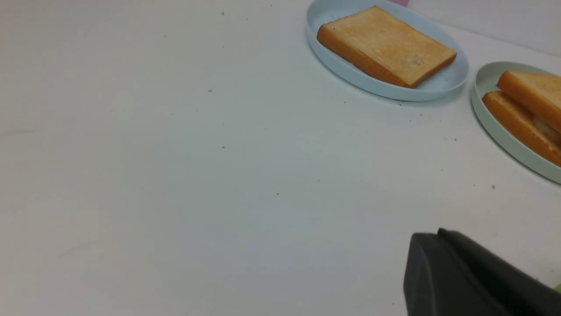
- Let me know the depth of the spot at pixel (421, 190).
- 307 mm
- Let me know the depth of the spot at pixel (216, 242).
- 234 mm
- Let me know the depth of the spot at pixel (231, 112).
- 314 mm
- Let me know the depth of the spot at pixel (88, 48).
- 322 mm
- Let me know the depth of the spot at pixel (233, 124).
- 305 mm
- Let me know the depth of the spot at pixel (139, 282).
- 208 mm
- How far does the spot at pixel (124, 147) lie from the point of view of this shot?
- 265 mm
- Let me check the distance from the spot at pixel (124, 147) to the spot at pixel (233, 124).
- 81 mm
